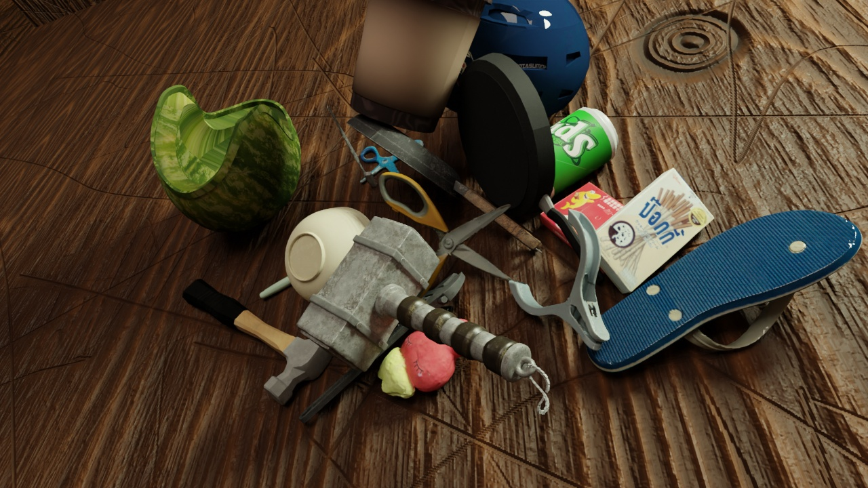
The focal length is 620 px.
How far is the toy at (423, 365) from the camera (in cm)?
75.5
